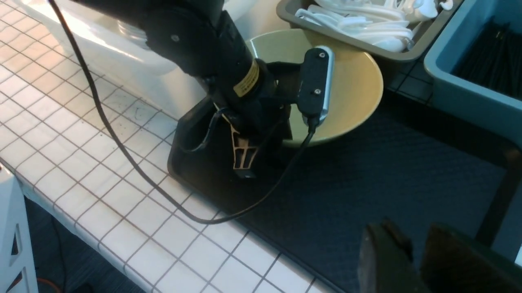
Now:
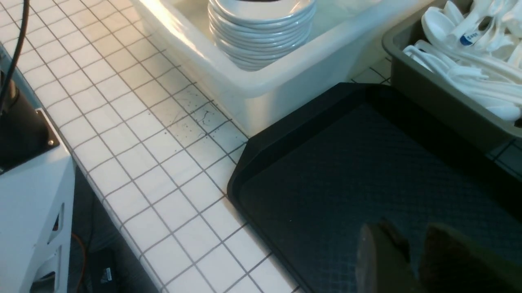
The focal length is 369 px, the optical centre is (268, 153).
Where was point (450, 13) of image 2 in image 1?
out of view
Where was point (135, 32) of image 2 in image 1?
[57, 55]
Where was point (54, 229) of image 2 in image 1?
[13, 253]
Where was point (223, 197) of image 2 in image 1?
[166, 176]
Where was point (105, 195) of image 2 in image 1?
[54, 200]
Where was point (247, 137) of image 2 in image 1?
[177, 120]
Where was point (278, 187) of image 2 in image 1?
[215, 156]
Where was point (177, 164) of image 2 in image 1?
[117, 159]
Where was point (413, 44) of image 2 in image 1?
[305, 8]
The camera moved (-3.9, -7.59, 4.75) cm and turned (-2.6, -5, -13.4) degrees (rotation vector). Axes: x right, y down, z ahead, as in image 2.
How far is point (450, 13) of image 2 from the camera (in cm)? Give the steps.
Match in image 1: out of view, so can't triangulate
Depth ≈ 51.8 cm
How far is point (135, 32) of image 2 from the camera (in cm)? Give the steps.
Match in image 1: (57, 55)
Lens distortion: small
Corrected for the turn = (57, 55) rotated by (2.6, 5, 13.4) degrees = (124, 0)
Parallax in y = 0 − 32 = -32 px
Pixels from centre = 0 − 153 = -153 px
Depth = (focal length × move down − pixels from centre × move ahead) ÷ parallax = (369 × (-7.59) − (-153) × 4.75) ÷ (-32) = (-2800.71 − (-726.75)) ÷ (-32) = -2073.96 ÷ (-32) = 64.8 cm
